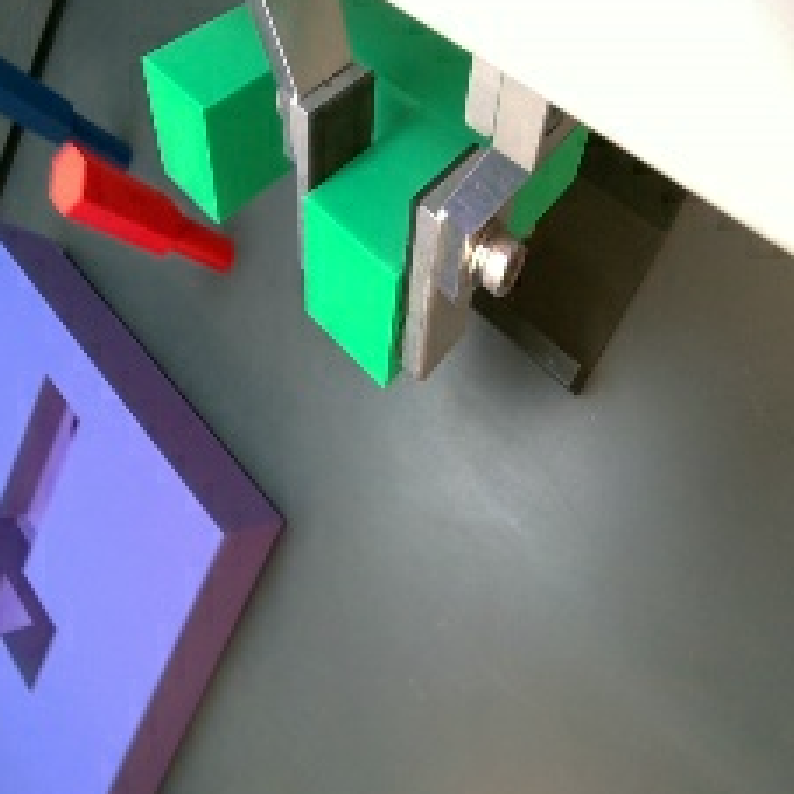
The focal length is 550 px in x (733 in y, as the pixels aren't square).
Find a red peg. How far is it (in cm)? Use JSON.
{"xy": [85, 190], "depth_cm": 22.0}
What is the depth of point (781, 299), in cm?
20.0
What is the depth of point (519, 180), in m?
0.116
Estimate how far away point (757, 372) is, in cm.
20.2
